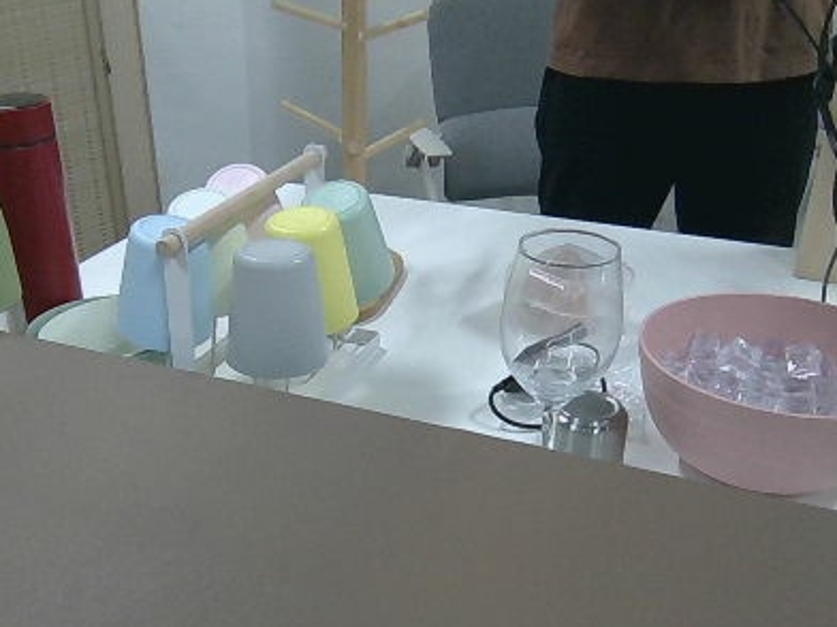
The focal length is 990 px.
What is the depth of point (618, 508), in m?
0.529
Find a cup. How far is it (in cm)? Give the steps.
Location: (312, 227)
Edges: (290, 206), (356, 314)
Apparent size = sqrt((356 - 290)**2 + (314 - 206)**2) = 127 px
Actual size ~ 9.8 cm
Depth = focal length * actual size / apparent size = 990 * 9.8 / 127 = 76.4 cm
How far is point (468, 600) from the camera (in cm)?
46.7
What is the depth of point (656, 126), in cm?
139.1
